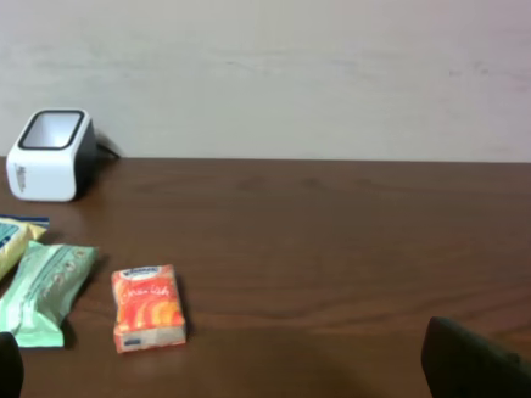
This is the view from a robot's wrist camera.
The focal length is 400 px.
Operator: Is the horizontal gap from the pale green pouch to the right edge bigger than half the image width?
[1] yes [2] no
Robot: 1
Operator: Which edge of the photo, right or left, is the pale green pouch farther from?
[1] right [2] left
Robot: 1
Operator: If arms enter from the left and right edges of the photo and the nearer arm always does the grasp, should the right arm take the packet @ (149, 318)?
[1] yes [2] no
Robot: 2
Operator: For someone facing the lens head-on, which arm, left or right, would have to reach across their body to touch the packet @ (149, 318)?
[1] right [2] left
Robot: 2
